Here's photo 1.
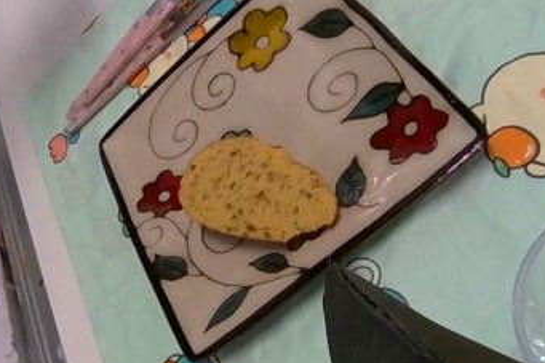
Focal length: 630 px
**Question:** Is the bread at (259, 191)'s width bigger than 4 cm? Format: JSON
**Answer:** {"estimate": true}

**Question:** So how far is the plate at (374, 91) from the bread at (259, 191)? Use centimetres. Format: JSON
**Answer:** {"estimate_cm": 8.9}

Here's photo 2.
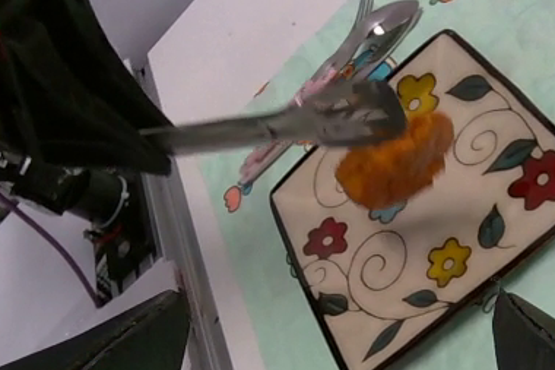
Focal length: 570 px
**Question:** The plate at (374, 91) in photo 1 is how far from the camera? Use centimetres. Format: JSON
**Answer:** {"estimate_cm": 36.9}

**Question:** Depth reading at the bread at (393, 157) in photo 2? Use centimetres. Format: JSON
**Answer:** {"estimate_cm": 33.3}

